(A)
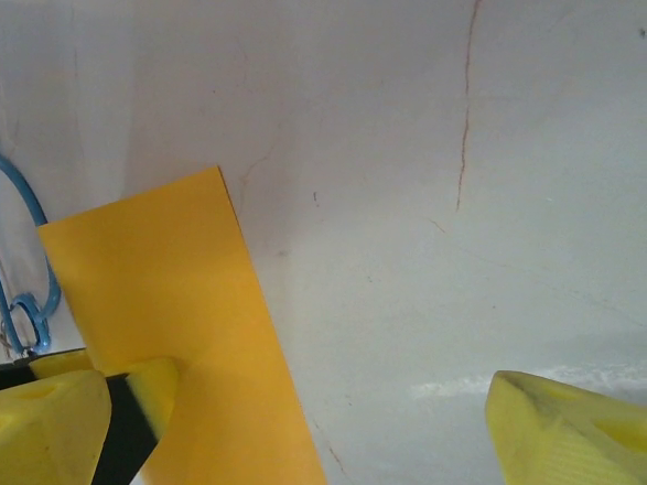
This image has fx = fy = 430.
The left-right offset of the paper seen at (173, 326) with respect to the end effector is 2.5 in to the left.
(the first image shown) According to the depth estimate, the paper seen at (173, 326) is 8.9 in from the camera.
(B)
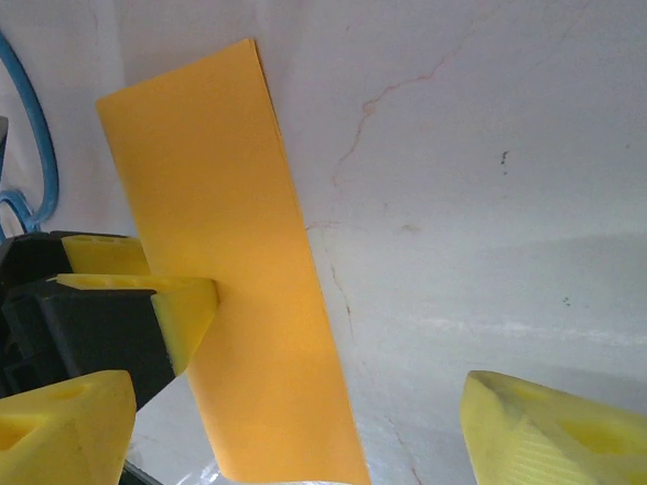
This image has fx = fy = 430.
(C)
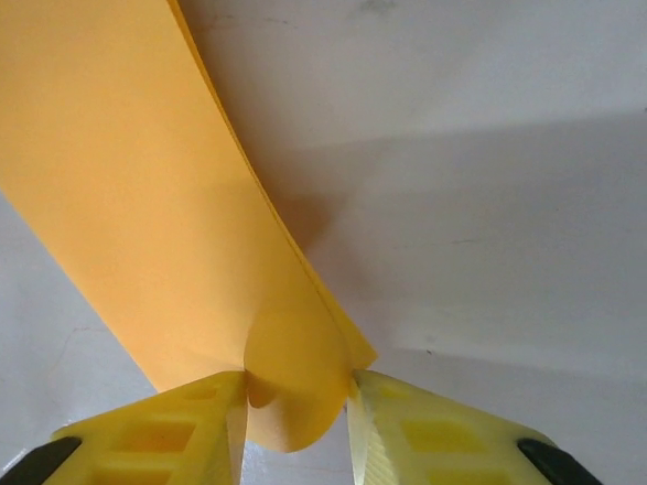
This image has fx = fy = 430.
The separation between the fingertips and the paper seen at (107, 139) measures 2.9 in.
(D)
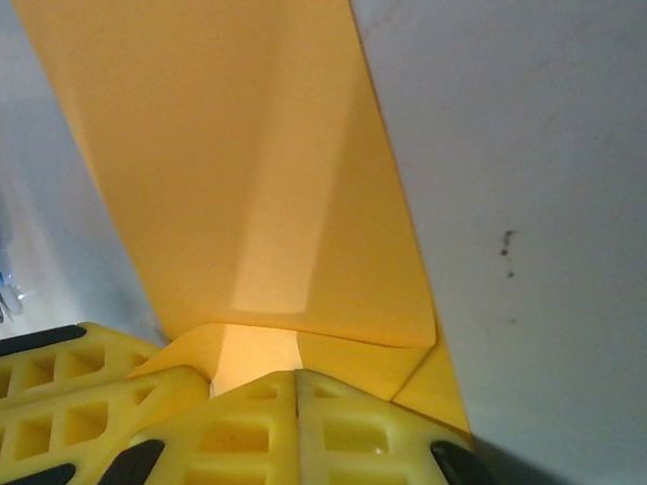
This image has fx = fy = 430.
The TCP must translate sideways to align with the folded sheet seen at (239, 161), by 0.4 in to the left.
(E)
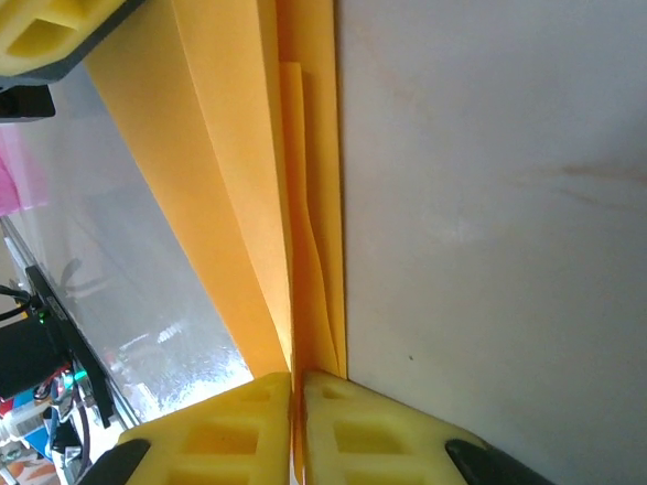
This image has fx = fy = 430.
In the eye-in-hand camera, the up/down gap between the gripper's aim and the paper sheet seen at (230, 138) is 2.0 in up.
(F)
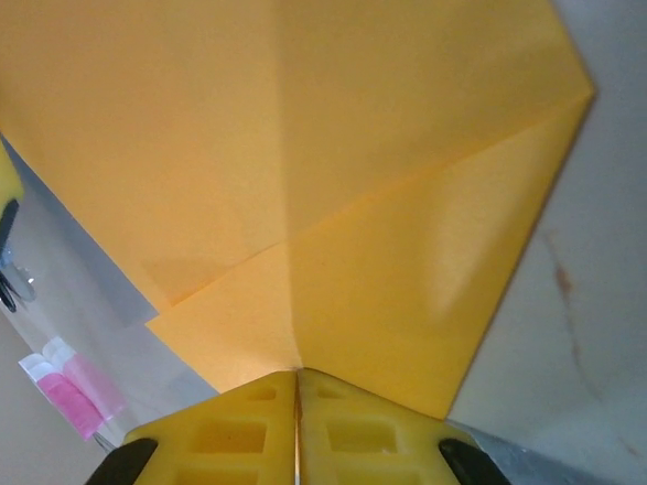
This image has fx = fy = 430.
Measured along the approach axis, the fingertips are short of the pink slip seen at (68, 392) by 9.7 in.
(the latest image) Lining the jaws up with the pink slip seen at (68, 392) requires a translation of 9.0 in to the left and 10.3 in down.
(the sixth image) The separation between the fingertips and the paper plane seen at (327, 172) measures 2.2 in.
